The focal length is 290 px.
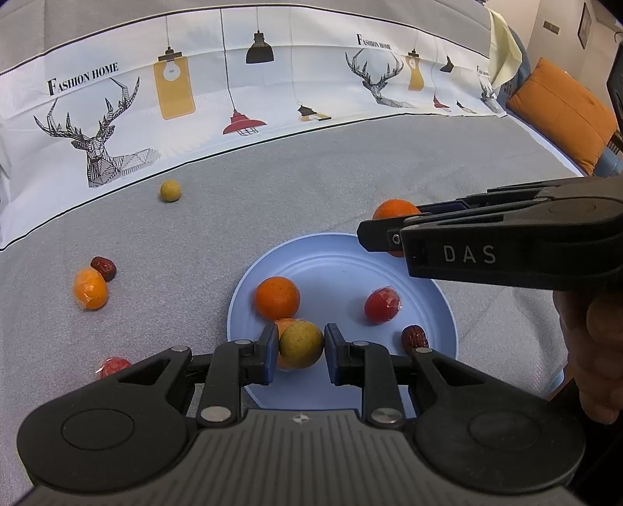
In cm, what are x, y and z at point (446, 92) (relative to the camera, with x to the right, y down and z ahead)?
(45.0, -52.9, 72.4)

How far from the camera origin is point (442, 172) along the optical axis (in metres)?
0.440

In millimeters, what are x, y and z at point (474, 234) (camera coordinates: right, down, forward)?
(52, -8, 77)

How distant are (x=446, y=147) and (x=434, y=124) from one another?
12.1 cm

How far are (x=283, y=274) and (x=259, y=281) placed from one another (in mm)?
27

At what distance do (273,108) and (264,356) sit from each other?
0.505 meters

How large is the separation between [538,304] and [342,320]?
27.0cm

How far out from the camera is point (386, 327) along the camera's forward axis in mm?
250

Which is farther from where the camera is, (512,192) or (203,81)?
(203,81)

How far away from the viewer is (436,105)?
69.5cm

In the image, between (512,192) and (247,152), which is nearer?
(512,192)

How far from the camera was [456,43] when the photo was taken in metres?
0.629

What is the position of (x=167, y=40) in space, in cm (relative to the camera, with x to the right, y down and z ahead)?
(-22.7, -36.4, 33.6)

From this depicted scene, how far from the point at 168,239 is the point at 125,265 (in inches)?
2.22

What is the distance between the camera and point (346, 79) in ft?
1.824

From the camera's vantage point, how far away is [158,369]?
0.264 feet

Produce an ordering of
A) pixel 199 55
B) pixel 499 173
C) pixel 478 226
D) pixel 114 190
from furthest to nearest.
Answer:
pixel 499 173 → pixel 199 55 → pixel 114 190 → pixel 478 226

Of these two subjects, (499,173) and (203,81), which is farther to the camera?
(499,173)

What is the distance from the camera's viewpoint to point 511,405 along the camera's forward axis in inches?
2.05

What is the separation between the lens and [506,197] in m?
0.131

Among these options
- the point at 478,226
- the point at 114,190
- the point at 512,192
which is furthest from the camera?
the point at 114,190

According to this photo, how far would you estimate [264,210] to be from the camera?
334mm

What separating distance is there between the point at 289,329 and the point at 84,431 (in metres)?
0.106
